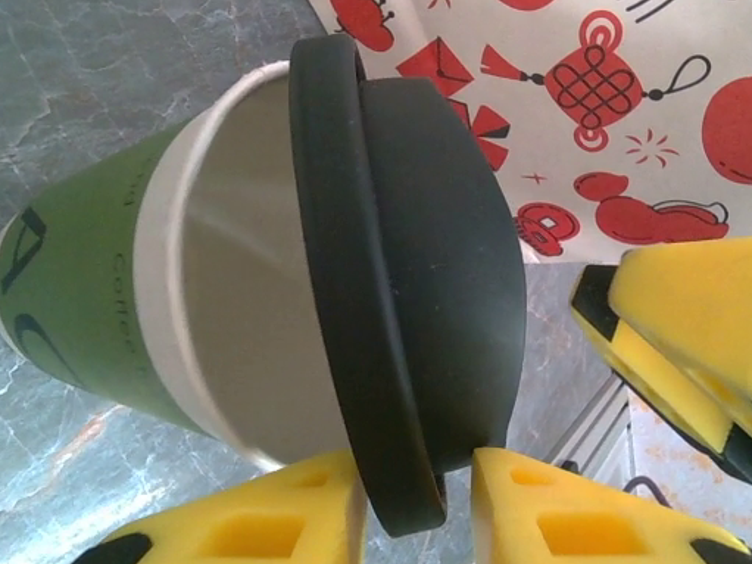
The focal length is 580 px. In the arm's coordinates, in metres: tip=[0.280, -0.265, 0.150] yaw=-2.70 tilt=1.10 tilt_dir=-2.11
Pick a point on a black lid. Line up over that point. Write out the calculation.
Black lid: at (418, 304)
Where the gripper would land: (22, 400)
Error right in the picture ≈ -0.019 m (measured in the arm's xy plane; from this camera angle, the point appears right of the landing spot)
Error up in the picture ≈ 0.029 m
Picture right, in the arm's axes = (cos(yaw), sin(yaw)) = (cos(-2.70), sin(-2.70)) = (-0.904, -0.427)
Picture up, in the arm's axes = (-sin(yaw), cos(yaw)) = (0.427, -0.904)
Move = error right × picture right + error up × picture up = -0.019 × (-0.904, -0.427) + 0.029 × (0.427, -0.904) = (0.030, -0.018) m
Goal = tip + move = (0.280, -0.265) + (0.030, -0.018) = (0.310, -0.283) m
Distance to move = √(0.030² + (-0.018)²) = 0.035 m
Lined up before the move (within 0.02 m)? 0.035 ≥ 0.02, so no
